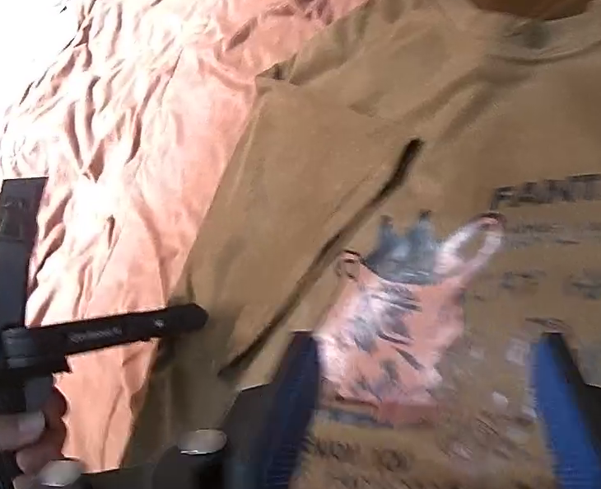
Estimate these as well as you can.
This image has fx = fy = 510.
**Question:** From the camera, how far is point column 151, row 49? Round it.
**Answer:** Seen from the camera, point column 151, row 49 lies at a depth of 69 cm.

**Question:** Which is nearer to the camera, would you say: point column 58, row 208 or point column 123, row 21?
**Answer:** Point column 58, row 208 and point column 123, row 21 differ in depth, and the closer of them is point column 58, row 208.

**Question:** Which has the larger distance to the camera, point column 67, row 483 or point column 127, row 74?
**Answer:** Given point column 67, row 483 and point column 127, row 74, the farther one from the lens is point column 127, row 74.

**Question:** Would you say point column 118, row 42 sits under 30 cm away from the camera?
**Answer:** No

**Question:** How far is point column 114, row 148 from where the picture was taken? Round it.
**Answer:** Point column 114, row 148 has a depth from the camera of 62 cm.

